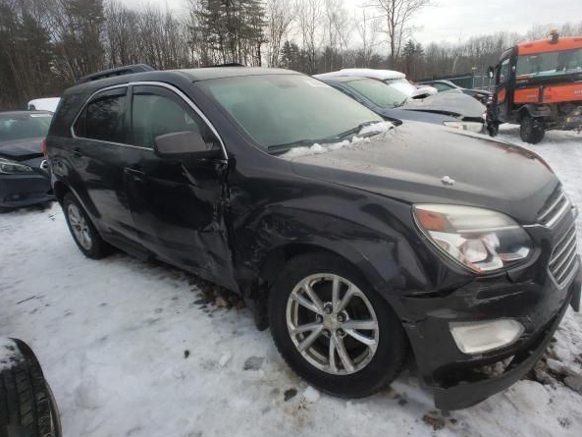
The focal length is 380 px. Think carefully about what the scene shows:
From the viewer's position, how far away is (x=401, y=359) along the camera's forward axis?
175cm

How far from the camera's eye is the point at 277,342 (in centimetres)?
217

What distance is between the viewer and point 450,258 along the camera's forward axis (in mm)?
1516

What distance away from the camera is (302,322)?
2.13 metres

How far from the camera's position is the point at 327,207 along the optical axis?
1761 mm

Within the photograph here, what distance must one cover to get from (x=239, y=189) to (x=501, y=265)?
133 centimetres

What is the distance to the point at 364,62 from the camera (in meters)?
29.9

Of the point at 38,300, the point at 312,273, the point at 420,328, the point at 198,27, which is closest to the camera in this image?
the point at 420,328

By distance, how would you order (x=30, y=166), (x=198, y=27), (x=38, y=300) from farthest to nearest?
(x=198, y=27) > (x=30, y=166) > (x=38, y=300)

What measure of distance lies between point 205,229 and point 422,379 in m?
1.49

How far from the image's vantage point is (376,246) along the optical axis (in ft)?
5.32

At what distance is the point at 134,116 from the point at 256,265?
1.62 m

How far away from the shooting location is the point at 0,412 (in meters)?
1.37

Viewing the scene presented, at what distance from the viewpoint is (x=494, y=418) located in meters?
1.81

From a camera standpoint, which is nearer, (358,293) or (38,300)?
(358,293)

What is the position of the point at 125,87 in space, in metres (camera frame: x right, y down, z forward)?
(-1.31, -1.03, 2.99)

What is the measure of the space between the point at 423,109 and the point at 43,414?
619 cm

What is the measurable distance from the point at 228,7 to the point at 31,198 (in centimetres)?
2547

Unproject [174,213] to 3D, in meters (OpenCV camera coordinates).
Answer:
(-0.80, -0.03, 2.58)

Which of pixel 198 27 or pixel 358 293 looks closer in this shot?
pixel 358 293

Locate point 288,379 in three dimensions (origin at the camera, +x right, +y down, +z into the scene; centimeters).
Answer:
(-2, 93, 219)

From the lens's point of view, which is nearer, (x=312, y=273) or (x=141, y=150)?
(x=312, y=273)

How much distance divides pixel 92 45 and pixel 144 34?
375 centimetres
